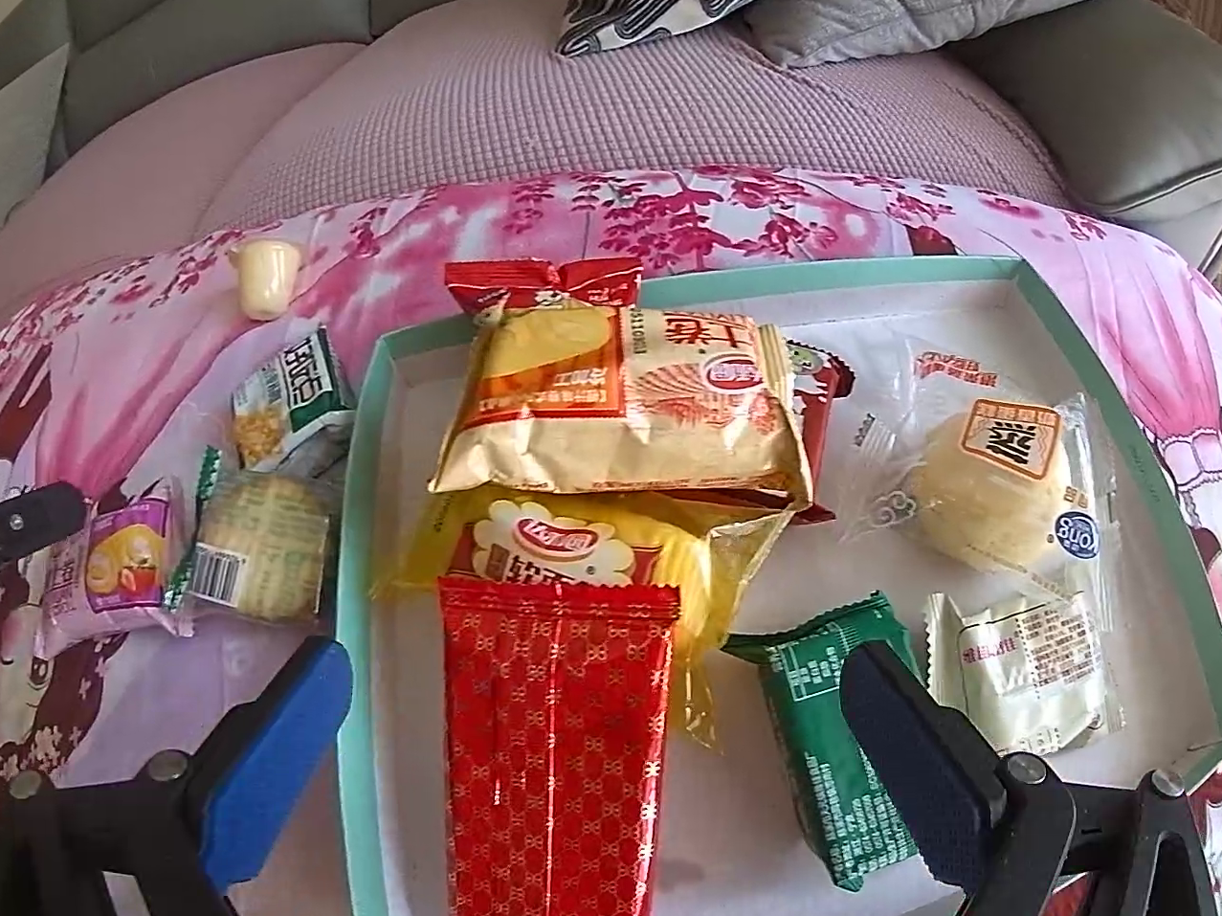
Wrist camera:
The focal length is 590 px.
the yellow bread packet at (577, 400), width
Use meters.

About 0.048 meters.

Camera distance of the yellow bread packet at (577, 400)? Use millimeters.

About 137 millimeters.

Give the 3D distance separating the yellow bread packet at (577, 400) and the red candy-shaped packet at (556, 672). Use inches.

About 2.5 inches.

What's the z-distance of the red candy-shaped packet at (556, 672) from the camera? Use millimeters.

About 134 millimeters.

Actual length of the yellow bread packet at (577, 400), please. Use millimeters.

About 80 millimeters.

